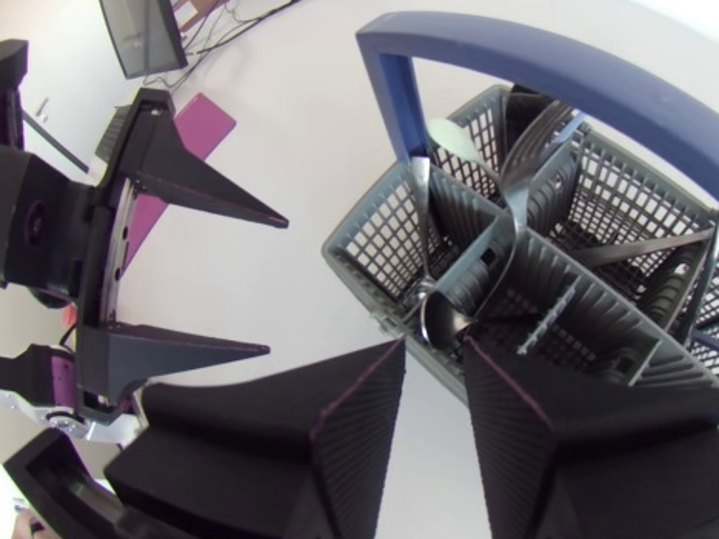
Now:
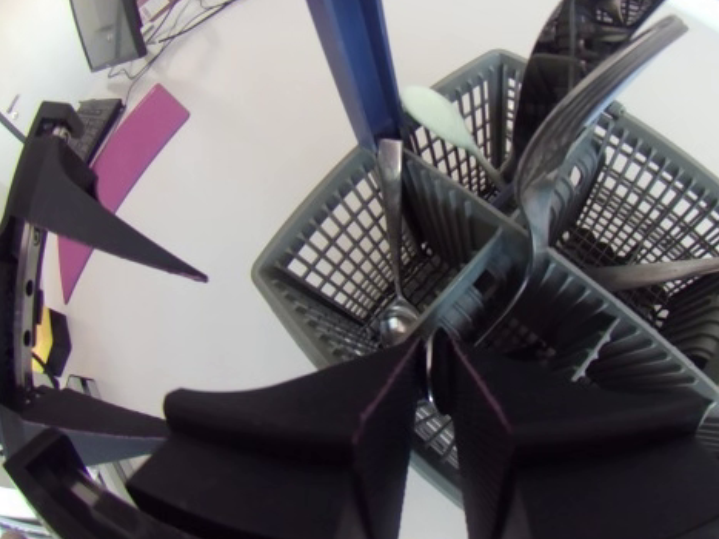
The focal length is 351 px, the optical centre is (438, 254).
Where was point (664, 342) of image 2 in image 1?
[610, 291]
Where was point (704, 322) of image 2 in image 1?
[663, 288]
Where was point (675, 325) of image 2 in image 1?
[646, 295]
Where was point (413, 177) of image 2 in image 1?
[437, 184]
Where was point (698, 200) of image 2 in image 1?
[652, 193]
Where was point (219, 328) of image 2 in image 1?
[270, 306]
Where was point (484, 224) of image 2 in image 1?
[486, 215]
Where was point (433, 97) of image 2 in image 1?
[449, 126]
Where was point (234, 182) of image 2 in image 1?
[282, 184]
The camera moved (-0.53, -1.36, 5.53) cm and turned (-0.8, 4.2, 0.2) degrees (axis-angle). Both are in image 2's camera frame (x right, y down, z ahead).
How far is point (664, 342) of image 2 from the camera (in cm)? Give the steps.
Same point in image 1: (610, 291)
Lens distortion: too large to triangulate
Depth ≈ 9.1 cm
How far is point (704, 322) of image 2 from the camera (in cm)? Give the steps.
Same point in image 1: (663, 288)
Lens distortion: too large to triangulate
Depth ≈ 11.7 cm
